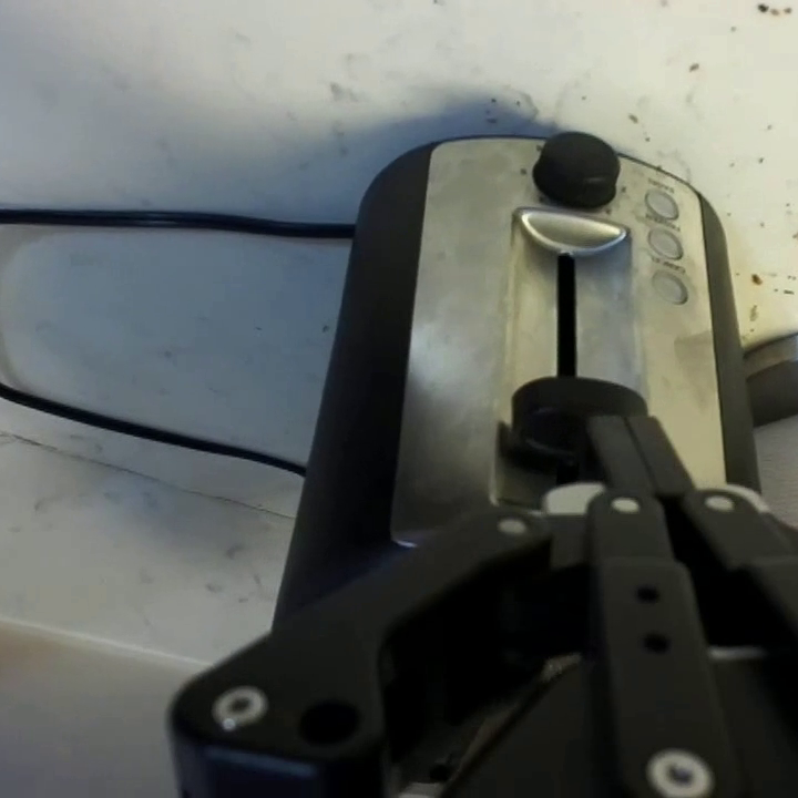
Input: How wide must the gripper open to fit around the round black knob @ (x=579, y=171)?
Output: Approximately 2.6 centimetres.
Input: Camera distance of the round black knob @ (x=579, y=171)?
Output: Approximately 25.7 centimetres.
